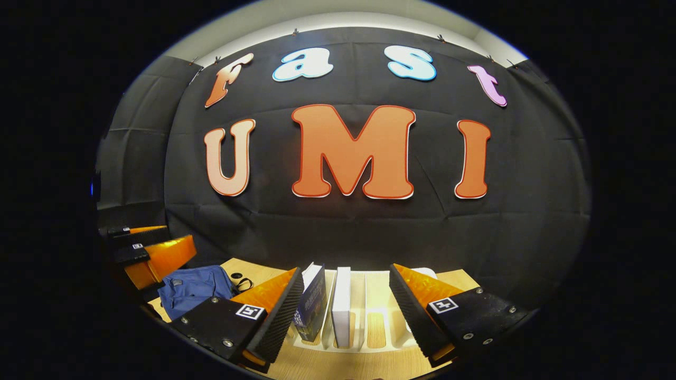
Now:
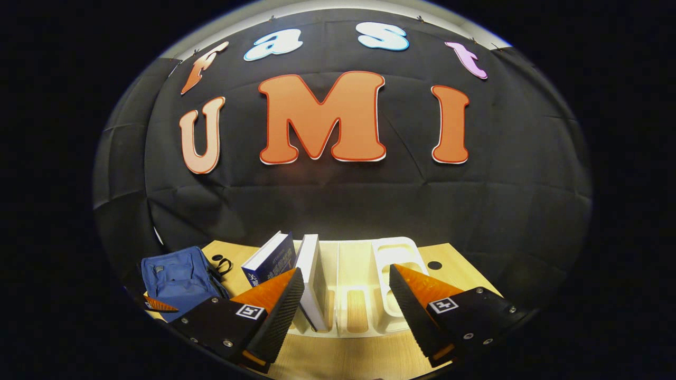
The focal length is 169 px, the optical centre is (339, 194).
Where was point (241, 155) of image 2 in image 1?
[272, 183]
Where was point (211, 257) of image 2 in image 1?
[231, 275]
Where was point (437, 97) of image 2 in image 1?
[462, 133]
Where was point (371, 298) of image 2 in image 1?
[389, 319]
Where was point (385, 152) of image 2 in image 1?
[413, 190]
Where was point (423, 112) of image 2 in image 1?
[449, 149]
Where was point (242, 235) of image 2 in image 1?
[264, 257]
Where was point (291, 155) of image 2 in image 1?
[323, 190]
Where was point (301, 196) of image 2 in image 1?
[330, 228]
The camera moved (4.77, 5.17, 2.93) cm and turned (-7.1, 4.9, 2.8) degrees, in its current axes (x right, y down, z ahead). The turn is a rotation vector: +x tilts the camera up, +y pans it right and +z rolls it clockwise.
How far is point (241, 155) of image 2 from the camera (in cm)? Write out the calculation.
Match in image 1: (272, 183)
Lens distortion: too large to triangulate
Depth: about 46.0 cm
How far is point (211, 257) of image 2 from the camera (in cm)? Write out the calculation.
Match in image 1: (231, 275)
Lens distortion: too large to triangulate
Depth: about 51.4 cm
